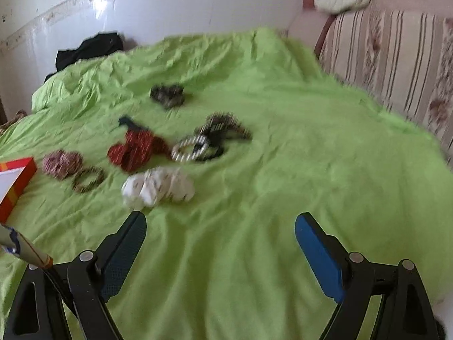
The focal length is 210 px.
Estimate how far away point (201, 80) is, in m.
0.61
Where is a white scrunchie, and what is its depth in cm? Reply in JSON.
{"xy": [144, 189], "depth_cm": 21.3}
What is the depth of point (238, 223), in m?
0.21
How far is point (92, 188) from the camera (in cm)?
27.7
